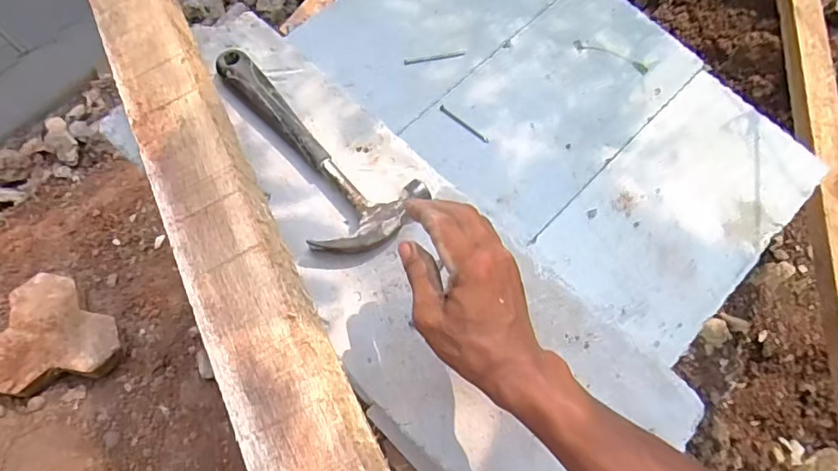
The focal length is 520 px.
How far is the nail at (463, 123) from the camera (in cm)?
61.1
